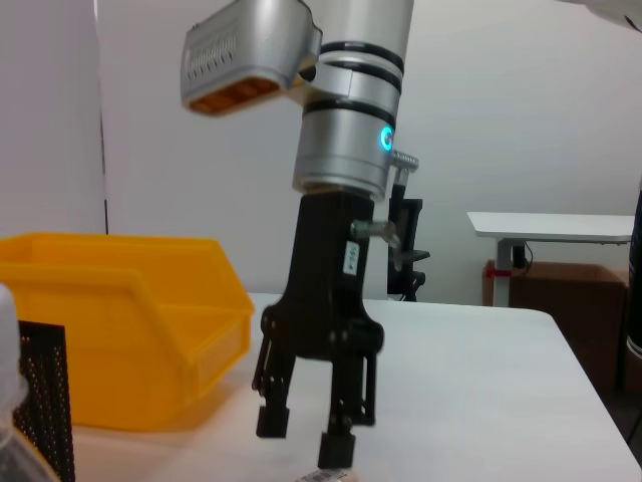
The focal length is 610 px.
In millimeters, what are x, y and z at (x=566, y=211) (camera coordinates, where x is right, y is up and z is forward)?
(1089, 140, 2664)

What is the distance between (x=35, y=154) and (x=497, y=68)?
2282 mm

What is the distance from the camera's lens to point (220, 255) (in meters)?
0.527

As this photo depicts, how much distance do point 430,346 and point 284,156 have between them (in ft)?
1.130

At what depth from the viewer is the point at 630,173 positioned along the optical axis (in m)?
2.594

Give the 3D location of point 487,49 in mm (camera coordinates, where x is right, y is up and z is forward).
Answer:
(730, 822, 2609)

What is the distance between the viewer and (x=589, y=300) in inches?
88.18

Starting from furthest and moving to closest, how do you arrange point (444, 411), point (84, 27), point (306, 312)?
point (84, 27) > point (444, 411) > point (306, 312)

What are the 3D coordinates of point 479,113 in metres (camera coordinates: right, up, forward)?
(0.716, 0.562, 2.658)

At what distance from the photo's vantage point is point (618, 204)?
262.3 centimetres

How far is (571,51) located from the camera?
8.377 feet

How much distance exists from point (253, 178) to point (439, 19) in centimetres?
208.1

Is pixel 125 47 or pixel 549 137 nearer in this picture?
pixel 125 47

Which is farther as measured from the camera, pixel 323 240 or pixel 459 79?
pixel 459 79

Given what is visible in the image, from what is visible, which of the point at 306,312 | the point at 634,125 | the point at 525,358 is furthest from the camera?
the point at 634,125

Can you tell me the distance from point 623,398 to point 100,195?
2.061 meters

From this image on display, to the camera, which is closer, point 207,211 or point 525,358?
point 525,358

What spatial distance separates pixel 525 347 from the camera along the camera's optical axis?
0.616 meters

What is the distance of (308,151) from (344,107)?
0.033 meters

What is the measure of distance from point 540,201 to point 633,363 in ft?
2.542

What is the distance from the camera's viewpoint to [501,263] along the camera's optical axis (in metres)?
2.096

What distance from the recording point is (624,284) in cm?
220.0

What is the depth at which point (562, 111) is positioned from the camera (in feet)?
8.525
